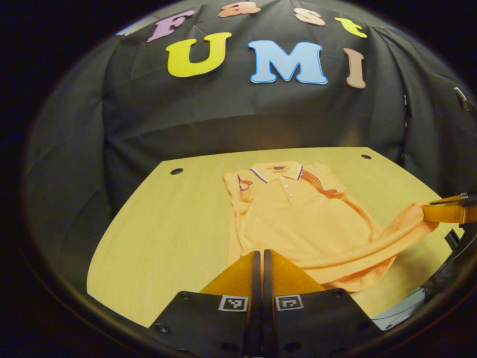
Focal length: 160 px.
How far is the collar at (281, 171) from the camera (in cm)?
53.3
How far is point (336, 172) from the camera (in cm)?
52.4
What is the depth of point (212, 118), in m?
0.664
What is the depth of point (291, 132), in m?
0.721
